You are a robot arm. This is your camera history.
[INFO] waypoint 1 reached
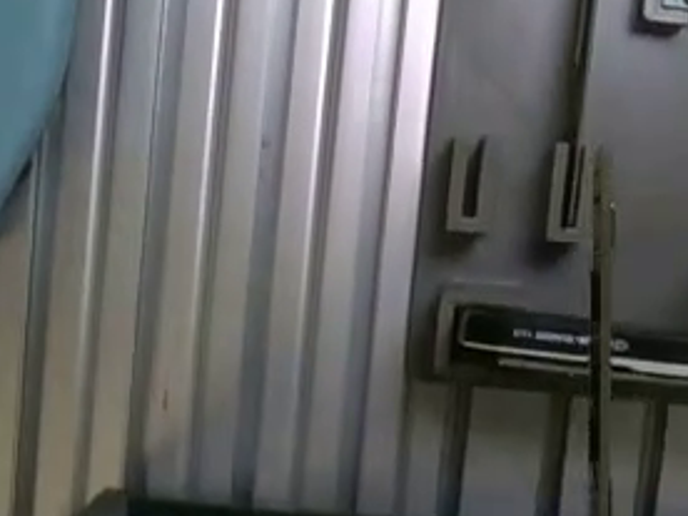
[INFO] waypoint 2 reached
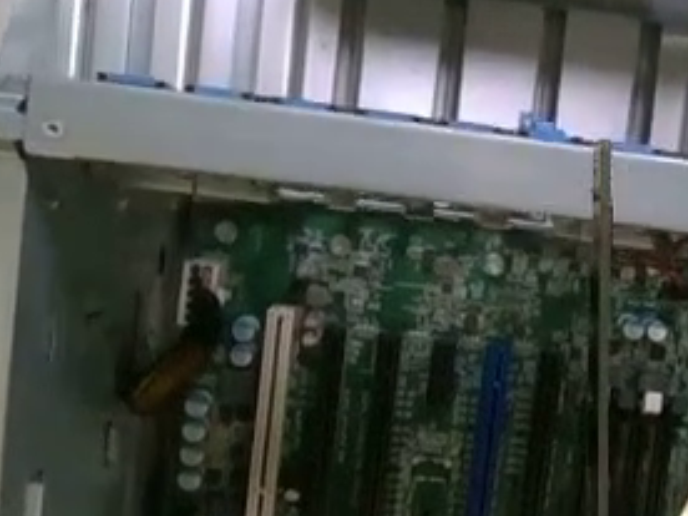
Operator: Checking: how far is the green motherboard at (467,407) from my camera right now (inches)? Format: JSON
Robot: {"answer_in": 14.8}
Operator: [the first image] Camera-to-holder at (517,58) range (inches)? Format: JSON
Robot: {"answer_in": 14.3}
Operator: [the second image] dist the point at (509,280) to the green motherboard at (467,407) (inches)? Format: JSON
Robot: {"answer_in": 2.0}
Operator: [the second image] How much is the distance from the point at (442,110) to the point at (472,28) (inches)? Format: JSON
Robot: {"answer_in": 1.4}
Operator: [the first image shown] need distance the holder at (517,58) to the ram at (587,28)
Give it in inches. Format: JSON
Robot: {"answer_in": 1.1}
